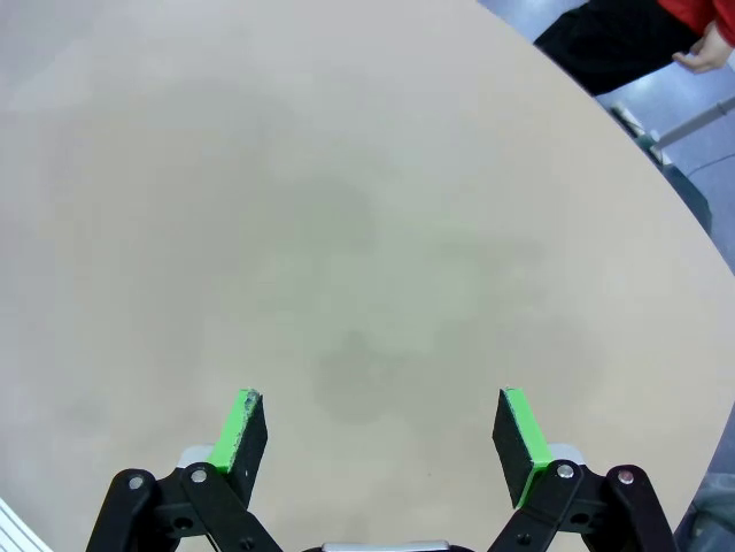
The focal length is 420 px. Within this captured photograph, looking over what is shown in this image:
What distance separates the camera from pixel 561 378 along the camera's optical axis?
28.6 cm

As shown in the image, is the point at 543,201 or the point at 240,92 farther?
the point at 543,201

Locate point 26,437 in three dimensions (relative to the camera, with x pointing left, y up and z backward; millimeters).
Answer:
(249, -112, -213)

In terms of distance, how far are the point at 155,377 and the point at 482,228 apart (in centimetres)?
24.5

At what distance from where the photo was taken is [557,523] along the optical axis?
75mm

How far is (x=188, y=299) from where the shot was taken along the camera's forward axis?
0.817 feet

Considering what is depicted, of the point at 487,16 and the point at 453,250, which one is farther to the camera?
the point at 487,16

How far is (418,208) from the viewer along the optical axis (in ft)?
0.925

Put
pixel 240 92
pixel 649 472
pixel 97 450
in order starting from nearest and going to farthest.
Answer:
pixel 97 450
pixel 240 92
pixel 649 472

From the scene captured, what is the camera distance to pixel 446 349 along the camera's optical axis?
0.273 metres

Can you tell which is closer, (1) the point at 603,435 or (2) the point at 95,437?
(2) the point at 95,437

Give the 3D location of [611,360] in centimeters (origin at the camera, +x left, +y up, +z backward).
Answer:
(-19.8, -6.3, -29.6)

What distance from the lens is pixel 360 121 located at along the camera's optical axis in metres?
0.283

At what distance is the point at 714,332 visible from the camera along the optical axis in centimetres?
32.6

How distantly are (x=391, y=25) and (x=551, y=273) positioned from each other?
237 millimetres

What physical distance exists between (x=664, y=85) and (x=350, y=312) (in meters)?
2.224

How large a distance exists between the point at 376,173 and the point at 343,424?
0.169 m

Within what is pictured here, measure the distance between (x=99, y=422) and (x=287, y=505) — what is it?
0.455ft

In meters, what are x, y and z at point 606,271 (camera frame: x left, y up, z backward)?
(-0.196, 0.009, -0.305)

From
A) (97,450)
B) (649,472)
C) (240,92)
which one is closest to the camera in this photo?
(97,450)

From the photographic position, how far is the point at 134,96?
25.7cm

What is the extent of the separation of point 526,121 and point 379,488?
0.986 feet

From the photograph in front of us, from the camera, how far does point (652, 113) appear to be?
4.902 feet
